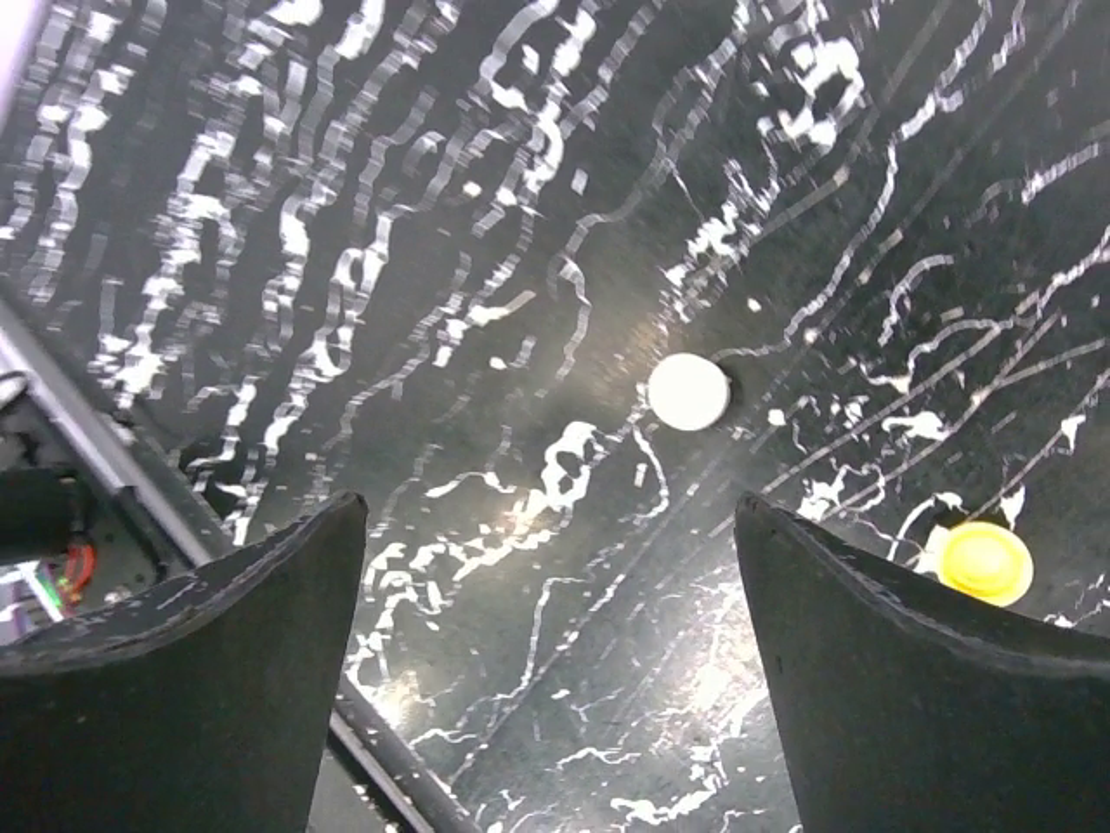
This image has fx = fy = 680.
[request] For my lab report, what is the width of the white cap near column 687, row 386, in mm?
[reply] approx. 35 mm
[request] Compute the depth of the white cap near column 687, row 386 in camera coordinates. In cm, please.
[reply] approx. 29.0 cm
